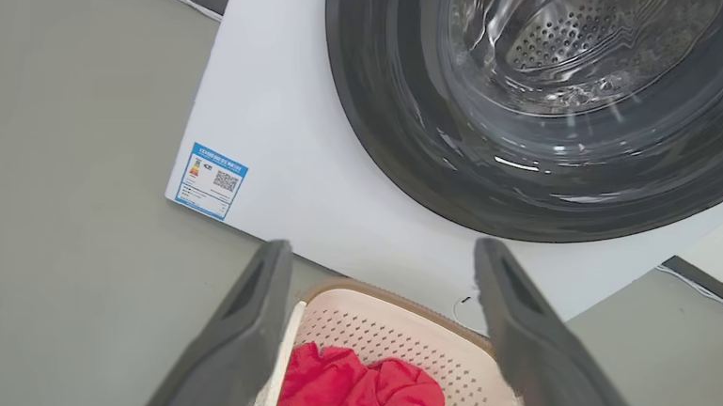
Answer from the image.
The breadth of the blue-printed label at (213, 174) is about 6.8 centimetres.
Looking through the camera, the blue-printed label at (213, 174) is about 57.2 centimetres away.
